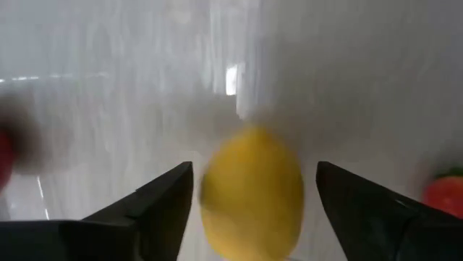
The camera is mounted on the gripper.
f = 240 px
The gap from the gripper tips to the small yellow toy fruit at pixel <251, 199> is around 1.6 cm.
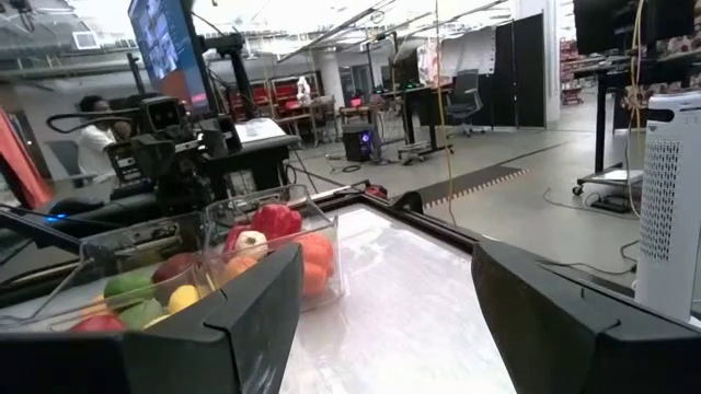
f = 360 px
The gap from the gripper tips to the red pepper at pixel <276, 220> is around 42.3 cm.
